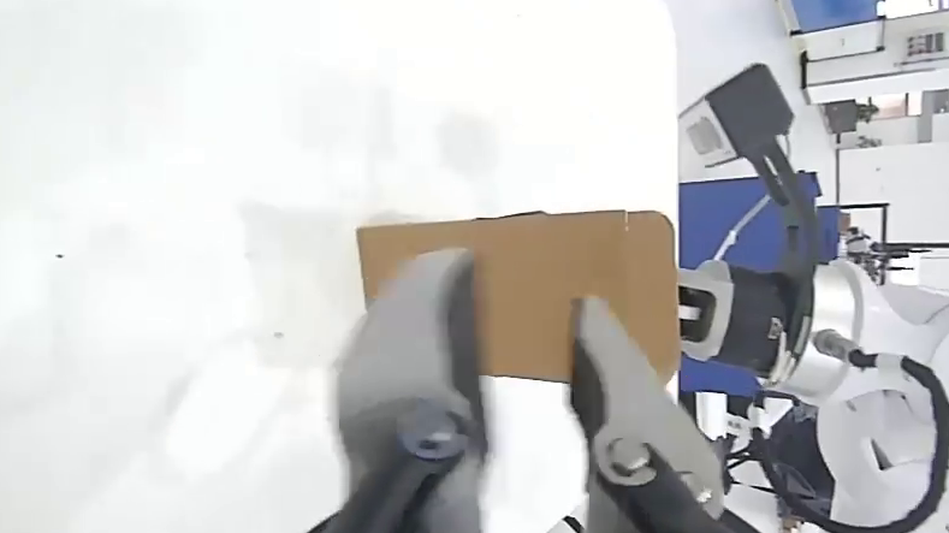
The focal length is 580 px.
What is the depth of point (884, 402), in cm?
30.6
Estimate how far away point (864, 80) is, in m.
5.619
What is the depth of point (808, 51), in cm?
581.8
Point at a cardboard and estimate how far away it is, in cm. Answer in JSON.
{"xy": [537, 265], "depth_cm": 27.0}
